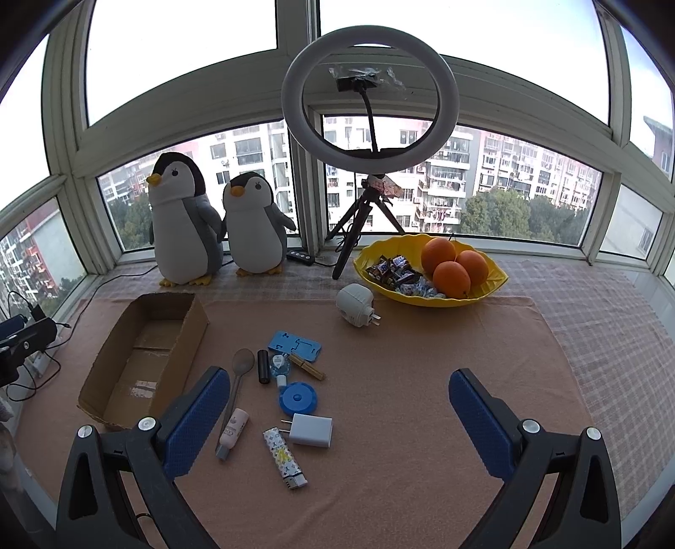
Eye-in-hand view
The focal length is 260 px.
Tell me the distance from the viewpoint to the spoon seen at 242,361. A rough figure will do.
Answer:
36 cm.
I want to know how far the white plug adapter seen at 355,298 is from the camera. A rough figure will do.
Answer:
That's 40 cm.
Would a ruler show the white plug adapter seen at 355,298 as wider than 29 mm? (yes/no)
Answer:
Yes
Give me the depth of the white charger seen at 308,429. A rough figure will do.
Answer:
Roughly 27 cm from the viewpoint.
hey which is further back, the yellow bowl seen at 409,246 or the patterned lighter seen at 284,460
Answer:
Farther: the yellow bowl
